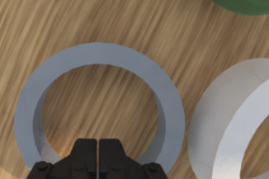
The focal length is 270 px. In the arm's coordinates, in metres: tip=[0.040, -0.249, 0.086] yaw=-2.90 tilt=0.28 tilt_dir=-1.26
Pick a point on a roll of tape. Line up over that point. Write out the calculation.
Roll of tape: at (102, 53)
Going straight down, the gripper lands at: (99, 124)
Gap right in the image ≈ 0.001 m
Gap up in the image ≈ 0.046 m
Image right, in the arm's axes = (cos(yaw), sin(yaw)) = (cos(-2.90), sin(-2.90)) = (-0.971, -0.239)
Image up, in the arm's axes = (-sin(yaw), cos(yaw)) = (0.239, -0.971)
Move = gap right × image right + gap up × image up = 0.001 × (-0.971, -0.239) + 0.046 × (0.239, -0.971) = (0.010, -0.045) m
New position = tip + move = (0.040, -0.249) + (0.010, -0.045) = (0.050, -0.294) m
Distance to move = √(0.010² + (-0.045)²) = 0.046 m
Lined up before moving (within 0.02 m)? 0.046 ≥ 0.02, so no
